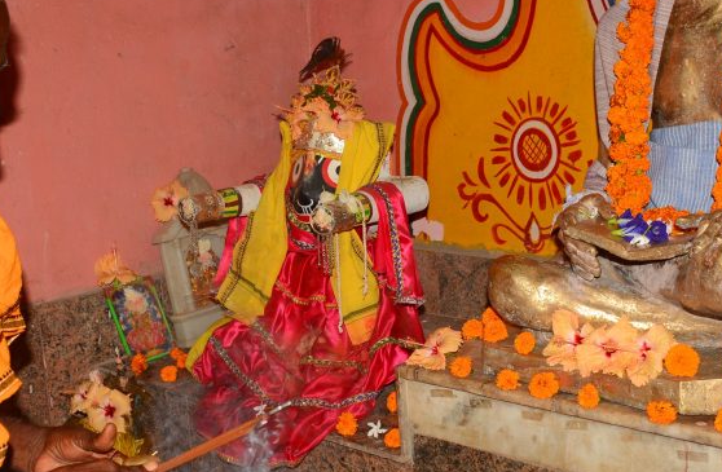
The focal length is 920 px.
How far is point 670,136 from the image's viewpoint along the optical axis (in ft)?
11.7

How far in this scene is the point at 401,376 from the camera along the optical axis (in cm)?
360

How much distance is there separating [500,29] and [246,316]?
202 cm

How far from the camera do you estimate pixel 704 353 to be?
3.20m

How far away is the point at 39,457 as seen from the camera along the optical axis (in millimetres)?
2044

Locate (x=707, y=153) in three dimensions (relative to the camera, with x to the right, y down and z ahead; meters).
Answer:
(1.29, -0.31, 3.48)

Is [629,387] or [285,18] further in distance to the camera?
[285,18]

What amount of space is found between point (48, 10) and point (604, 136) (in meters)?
2.74

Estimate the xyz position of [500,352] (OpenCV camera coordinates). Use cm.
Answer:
(51, 43, 344)

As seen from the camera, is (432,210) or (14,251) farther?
(432,210)

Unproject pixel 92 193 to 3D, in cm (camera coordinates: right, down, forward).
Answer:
(-141, -22, 476)

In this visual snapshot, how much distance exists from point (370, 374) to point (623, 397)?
135cm

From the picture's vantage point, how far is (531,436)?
324 centimetres

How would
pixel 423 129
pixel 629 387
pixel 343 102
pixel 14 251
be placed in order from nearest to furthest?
pixel 14 251 → pixel 629 387 → pixel 343 102 → pixel 423 129

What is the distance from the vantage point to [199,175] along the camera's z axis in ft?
16.9

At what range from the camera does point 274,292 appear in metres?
4.49

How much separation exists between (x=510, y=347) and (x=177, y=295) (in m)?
2.06

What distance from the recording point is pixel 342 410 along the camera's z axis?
4.01 m

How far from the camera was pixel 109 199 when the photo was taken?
15.9 feet

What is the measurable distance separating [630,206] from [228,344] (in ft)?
6.50

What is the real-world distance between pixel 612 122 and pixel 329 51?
1.61 metres

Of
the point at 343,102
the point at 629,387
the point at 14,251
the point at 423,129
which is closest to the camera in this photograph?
the point at 14,251
